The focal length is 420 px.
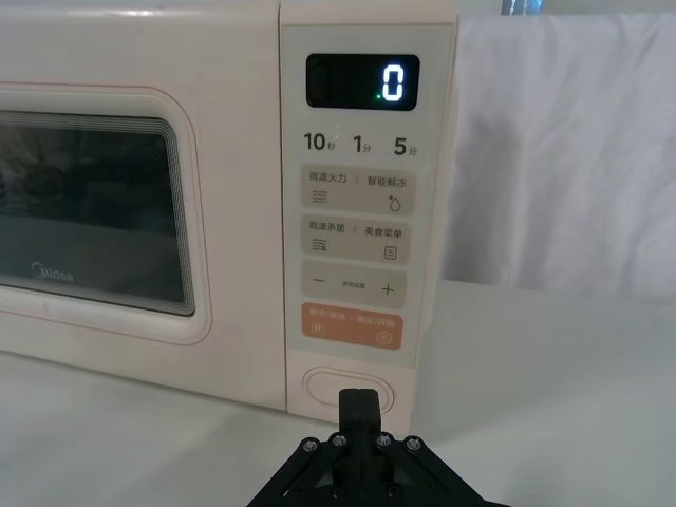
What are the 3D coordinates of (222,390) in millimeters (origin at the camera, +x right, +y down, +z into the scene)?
(-78, 92, 283)

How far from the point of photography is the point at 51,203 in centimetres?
26.7

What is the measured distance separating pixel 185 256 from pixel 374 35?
163 mm

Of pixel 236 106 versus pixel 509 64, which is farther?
pixel 509 64

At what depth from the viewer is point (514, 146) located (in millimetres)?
514

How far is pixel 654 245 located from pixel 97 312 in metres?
0.62

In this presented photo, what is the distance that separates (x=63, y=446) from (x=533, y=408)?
322mm

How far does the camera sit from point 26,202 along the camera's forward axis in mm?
271

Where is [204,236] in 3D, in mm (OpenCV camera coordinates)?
(-77, -12, 242)

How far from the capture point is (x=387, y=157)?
0.651ft

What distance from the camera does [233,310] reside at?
25.5cm

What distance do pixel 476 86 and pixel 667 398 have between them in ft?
1.23

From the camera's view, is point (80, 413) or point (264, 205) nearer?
point (264, 205)

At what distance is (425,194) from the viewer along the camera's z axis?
200 mm

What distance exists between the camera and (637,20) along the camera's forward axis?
1.479 ft

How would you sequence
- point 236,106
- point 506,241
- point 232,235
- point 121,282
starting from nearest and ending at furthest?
point 236,106
point 232,235
point 121,282
point 506,241

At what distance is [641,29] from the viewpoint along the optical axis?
45.1cm

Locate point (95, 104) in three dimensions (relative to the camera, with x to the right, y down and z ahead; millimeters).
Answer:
(-133, -84, 227)

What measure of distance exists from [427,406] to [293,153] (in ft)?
0.68

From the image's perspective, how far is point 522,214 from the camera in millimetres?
541

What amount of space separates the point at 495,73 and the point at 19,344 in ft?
1.80

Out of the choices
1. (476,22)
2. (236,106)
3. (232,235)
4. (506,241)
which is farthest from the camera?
(506,241)

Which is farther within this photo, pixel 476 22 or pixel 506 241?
pixel 506 241
